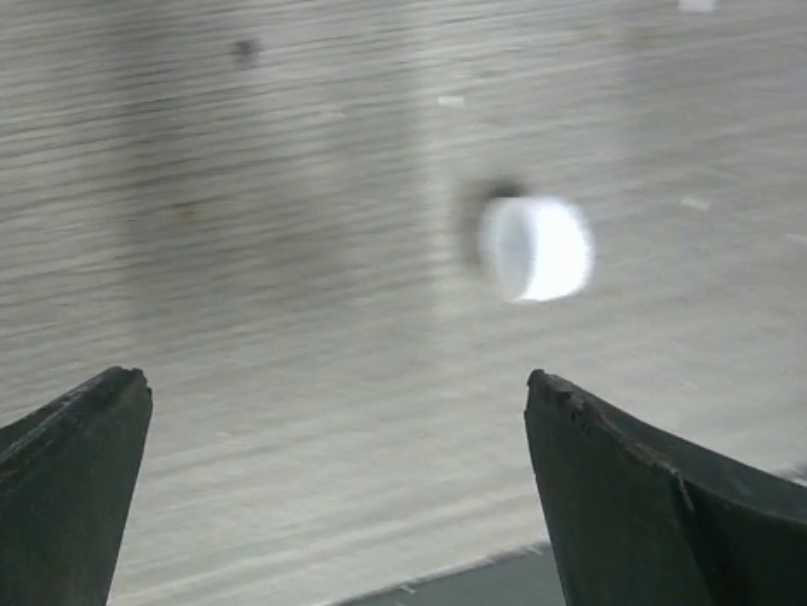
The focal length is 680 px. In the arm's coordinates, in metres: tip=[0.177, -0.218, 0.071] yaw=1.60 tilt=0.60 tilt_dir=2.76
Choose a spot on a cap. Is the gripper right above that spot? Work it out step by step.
Cap: at (534, 248)
Where the gripper would land: (287, 307)
Error right in the image ≈ 0.070 m
Error up in the image ≈ 0.018 m
Image right, in the arm's axes = (cos(yaw), sin(yaw)) = (cos(1.60), sin(1.60)) = (-0.029, 1.000)
Image up, in the arm's axes = (-sin(yaw), cos(yaw)) = (-1.000, -0.029)
Move = error right × image right + error up × image up = 0.070 × (-0.029, 1.000) + 0.018 × (-1.000, -0.029) = (-0.020, 0.069) m
Goal = tip + move = (0.177, -0.218) + (-0.020, 0.069) = (0.157, -0.149) m
Distance to move = √((-0.020)² + 0.069²) = 0.072 m
Lined up (within 0.02 m)? 0.072 ≥ 0.02, so no
